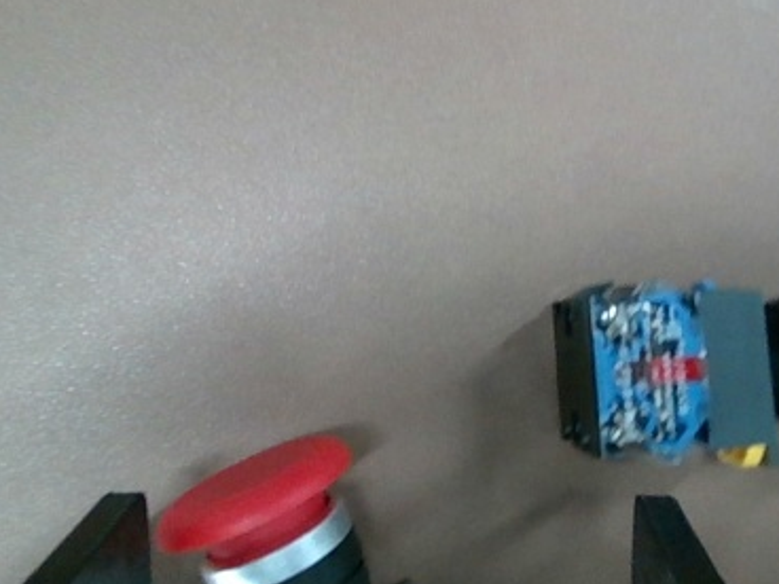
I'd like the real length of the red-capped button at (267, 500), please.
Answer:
1.5 inches
